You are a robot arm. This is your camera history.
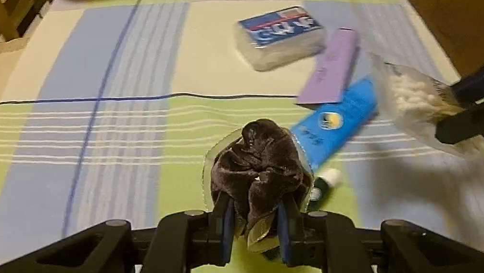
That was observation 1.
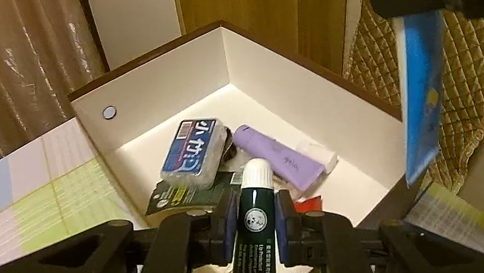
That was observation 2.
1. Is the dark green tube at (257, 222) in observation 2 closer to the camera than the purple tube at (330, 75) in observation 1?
yes
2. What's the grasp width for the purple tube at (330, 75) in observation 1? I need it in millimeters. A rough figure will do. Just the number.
39
